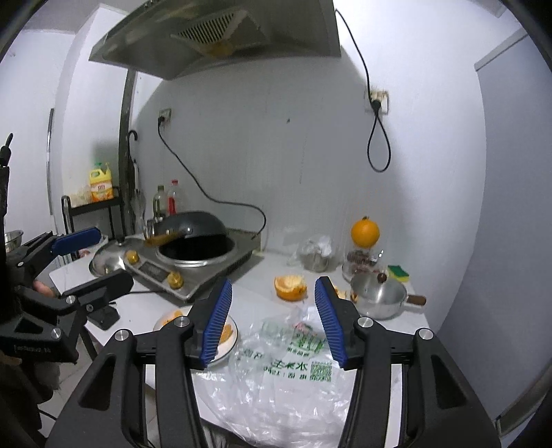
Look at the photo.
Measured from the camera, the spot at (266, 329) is 40.4 centimeters away.
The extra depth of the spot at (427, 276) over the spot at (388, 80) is 12.0 centimeters.
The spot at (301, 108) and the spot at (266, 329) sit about 74.3 centimeters from each other.
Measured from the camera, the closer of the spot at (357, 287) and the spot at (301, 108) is the spot at (357, 287).
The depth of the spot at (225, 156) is 86.3 centimeters.
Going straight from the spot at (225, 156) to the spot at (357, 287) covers 71.8 centimeters.
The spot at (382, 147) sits 65.6 centimeters from the camera.
